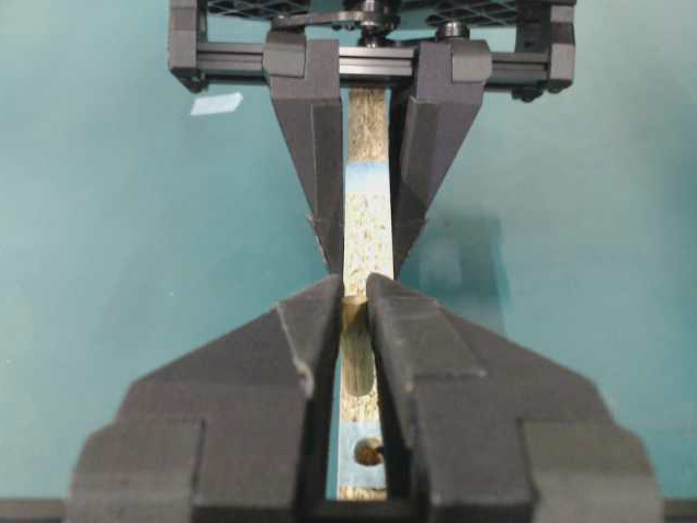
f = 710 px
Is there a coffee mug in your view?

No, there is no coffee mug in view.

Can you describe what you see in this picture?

Dark gripper fingers in the foreground hold a wood-coloured peg above a narrow, speckled board with a round hole, while a second black gripper faces them at the far end over a teal surface.

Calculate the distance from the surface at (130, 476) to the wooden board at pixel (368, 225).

Straight line: 17.4 centimeters.

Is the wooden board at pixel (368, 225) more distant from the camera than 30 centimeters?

No.

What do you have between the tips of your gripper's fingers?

A short, rounded, wood-coloured peg is between my fingertips.

